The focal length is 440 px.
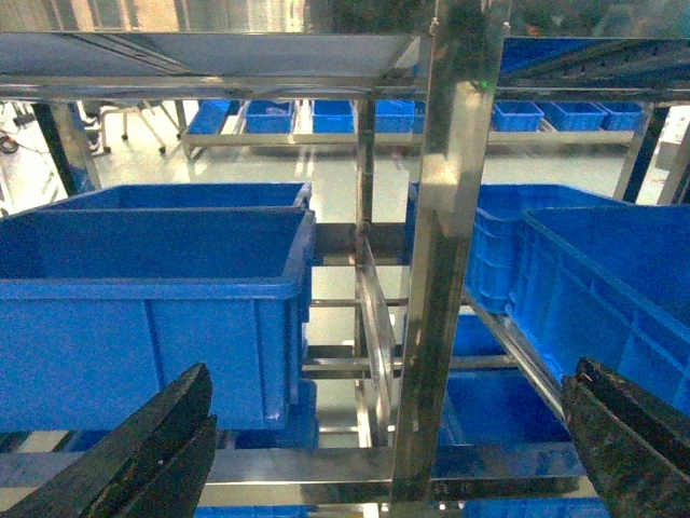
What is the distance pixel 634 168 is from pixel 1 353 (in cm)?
121.7

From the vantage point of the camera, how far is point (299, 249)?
50.2 cm

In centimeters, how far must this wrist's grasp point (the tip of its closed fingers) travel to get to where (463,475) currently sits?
39.6

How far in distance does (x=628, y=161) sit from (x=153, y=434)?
1214mm

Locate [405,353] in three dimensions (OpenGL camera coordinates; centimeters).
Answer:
(4.0, -6.6, -35.1)

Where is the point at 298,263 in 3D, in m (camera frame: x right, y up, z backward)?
(-0.060, 0.007, -0.451)

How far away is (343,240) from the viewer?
3.539ft

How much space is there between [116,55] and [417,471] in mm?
443

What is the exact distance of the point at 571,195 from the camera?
3.328 ft

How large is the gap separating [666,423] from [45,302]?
469 millimetres

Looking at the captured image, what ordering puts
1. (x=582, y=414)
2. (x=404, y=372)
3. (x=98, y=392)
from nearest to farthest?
(x=582, y=414) → (x=404, y=372) → (x=98, y=392)

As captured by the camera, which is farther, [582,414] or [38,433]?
[38,433]

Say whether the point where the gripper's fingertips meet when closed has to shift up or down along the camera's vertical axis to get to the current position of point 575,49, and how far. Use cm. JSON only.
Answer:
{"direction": "up", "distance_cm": 21.3}

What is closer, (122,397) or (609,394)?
(609,394)

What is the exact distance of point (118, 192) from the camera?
99.8 centimetres

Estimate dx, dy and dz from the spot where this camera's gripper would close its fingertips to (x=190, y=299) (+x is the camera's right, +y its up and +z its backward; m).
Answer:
(-0.160, -0.003, -0.297)

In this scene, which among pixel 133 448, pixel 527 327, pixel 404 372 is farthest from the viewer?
pixel 527 327

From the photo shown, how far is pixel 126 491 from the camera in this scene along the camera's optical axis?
0.070 m

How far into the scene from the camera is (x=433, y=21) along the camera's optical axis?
223mm

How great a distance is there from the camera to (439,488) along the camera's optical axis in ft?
1.422

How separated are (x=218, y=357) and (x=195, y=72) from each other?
326mm

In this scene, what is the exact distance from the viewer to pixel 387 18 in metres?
0.227

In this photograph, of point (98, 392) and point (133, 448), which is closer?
point (133, 448)

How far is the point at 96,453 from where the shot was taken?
0.234 ft

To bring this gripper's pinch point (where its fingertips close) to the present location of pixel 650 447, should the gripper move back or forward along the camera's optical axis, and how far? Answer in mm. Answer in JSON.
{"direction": "back", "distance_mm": 24}

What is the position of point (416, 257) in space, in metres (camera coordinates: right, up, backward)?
(0.041, 0.009, -0.297)

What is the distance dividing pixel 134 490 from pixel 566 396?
0.297ft
